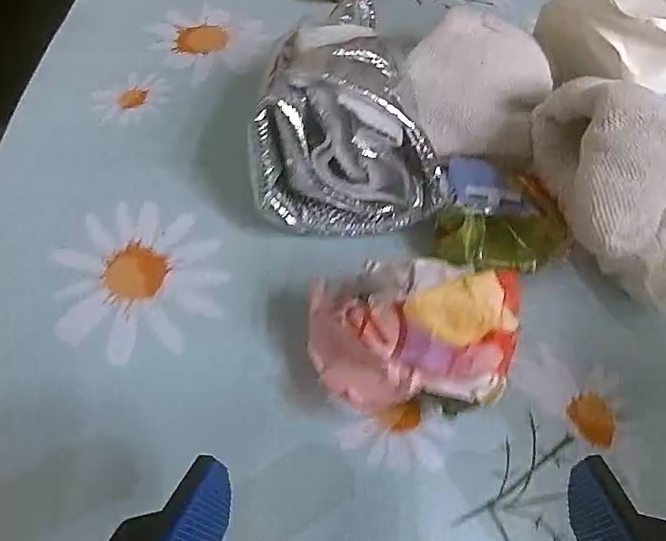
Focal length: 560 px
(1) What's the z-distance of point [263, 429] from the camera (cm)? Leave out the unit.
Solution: 16.8
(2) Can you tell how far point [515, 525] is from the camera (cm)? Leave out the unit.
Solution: 16.1
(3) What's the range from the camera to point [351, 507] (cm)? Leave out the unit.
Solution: 15.9
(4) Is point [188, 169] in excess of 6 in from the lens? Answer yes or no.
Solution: Yes.
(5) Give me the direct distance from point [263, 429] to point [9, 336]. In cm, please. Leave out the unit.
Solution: 9.5
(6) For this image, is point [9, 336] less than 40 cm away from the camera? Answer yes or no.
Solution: Yes.
